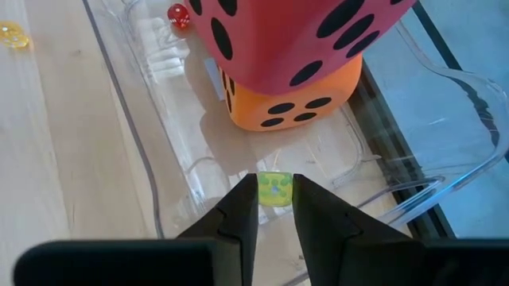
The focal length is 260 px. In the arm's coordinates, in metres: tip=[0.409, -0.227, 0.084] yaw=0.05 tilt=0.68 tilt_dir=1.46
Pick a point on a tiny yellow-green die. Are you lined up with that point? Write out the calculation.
Tiny yellow-green die: at (273, 189)
Where the gripper would land if it went straight down: (278, 185)
Error right in the picture ~ -0.002 m
Error up in the picture ~ -0.002 m
Picture right, in the arm's axes = (cos(yaw), sin(yaw)) = (cos(0.05), sin(0.05)) = (0.999, 0.050)
Picture up, in the arm's axes = (-sin(yaw), cos(yaw)) = (-0.050, 0.999)
Move = error right * picture right + error up * picture up = -0.002 * (0.999, 0.050) + (-0.002) * (-0.050, 0.999) = (-0.002, -0.002) m
Goal = tip + move = (0.409, -0.227) + (-0.002, -0.002) = (0.407, -0.229) m
Length of the move = sqrt((-0.002)**2 + (-0.002)**2) = 0.003 m
Lined up (within 0.02 m)? 0.003 < 0.02, so yes
